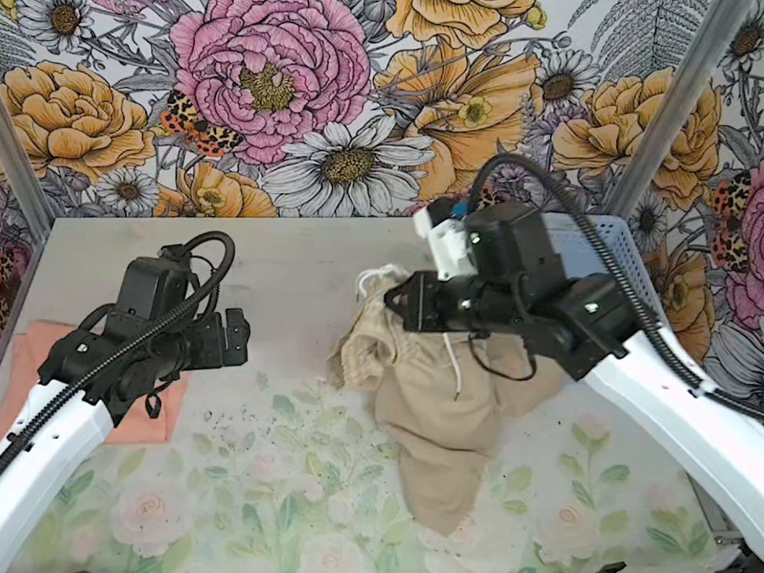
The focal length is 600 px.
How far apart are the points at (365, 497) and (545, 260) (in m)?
0.502
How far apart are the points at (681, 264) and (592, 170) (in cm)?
24.6
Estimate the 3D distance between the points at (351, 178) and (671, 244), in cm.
60.8
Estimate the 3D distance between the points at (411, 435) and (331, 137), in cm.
56.1
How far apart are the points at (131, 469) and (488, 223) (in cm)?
66.1
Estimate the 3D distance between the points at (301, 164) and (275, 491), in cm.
60.8
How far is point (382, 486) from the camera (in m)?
0.889
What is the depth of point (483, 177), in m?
0.590
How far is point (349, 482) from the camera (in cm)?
89.2
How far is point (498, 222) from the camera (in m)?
0.528
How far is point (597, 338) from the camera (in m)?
0.471
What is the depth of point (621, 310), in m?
0.488
